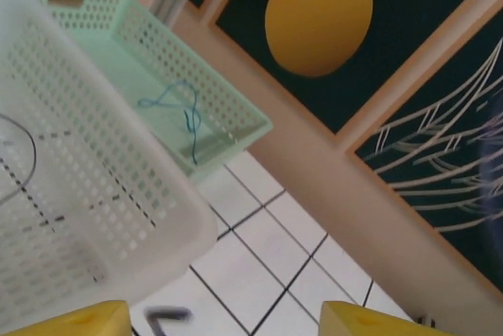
Only counting the approach direction, the white basket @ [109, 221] is forward of the fingertip plane by 22.1 centimetres.
In the left-right direction, the white basket is displaced from the claw by 10.4 centimetres to the left.
